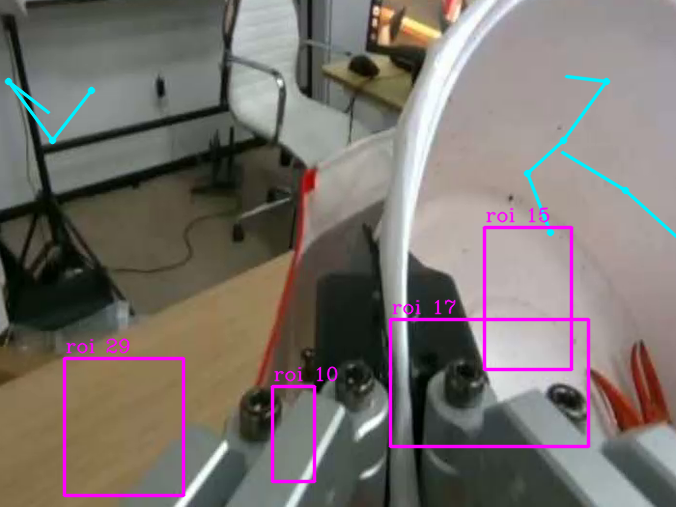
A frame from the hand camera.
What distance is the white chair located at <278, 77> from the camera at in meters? 1.89 meters.
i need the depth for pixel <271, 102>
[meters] 2.08 meters.
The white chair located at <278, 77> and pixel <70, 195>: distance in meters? 1.42 meters.
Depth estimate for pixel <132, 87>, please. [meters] 2.63 meters.
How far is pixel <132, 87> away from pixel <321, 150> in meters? 1.34 meters.
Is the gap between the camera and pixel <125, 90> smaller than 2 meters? No.
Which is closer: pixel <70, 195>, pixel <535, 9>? Pixel <535, 9>.
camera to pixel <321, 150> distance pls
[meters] 1.95 meters.
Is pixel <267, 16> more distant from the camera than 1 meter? Yes.
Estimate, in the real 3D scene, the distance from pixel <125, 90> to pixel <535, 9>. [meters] 2.81 meters.
